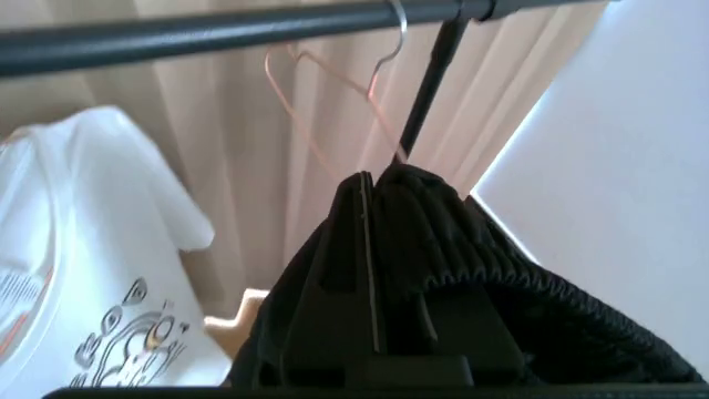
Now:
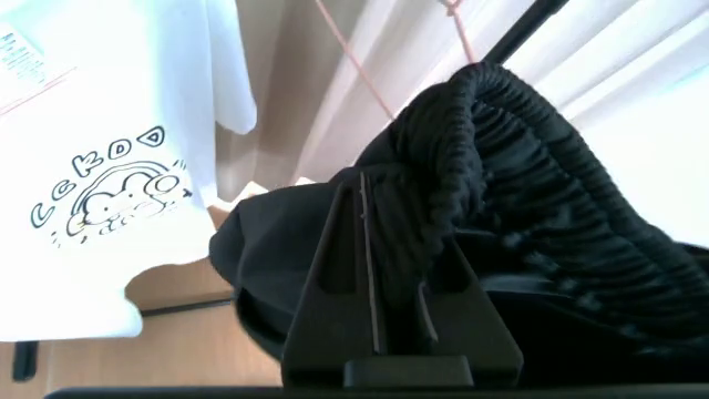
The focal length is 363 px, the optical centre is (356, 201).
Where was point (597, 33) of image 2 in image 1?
[493, 42]
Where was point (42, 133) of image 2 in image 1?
[43, 338]
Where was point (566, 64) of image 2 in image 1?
[480, 74]
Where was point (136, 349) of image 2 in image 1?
out of view
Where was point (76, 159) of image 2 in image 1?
[80, 349]
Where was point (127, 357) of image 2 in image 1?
out of view
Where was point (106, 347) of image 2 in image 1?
out of view
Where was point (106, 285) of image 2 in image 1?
out of view
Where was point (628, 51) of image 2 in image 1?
[524, 46]
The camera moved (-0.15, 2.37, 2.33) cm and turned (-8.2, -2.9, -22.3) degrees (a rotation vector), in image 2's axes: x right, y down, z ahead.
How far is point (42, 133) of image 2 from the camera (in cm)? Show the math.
Match in image 1: (43, 338)
Lens distortion: too large to triangulate
Depth by eye ≈ 31.2 cm
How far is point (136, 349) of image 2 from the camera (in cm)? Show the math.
Match in image 1: out of view, so can't triangulate
Depth by eye ≈ 103.6 cm
